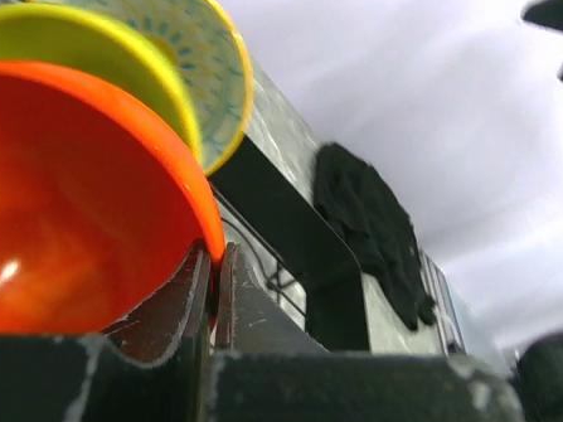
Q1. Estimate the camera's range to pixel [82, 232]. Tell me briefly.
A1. Its depth is about 0.176 m.

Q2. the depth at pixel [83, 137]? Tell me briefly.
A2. It's about 0.151 m away.

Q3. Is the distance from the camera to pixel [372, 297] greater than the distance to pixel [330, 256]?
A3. Yep.

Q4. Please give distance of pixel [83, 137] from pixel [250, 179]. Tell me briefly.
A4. ~0.199 m

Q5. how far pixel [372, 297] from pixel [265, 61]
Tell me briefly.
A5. ~0.366 m

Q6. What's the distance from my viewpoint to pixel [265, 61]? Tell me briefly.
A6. Pixel [265, 61] sits about 0.707 m away.

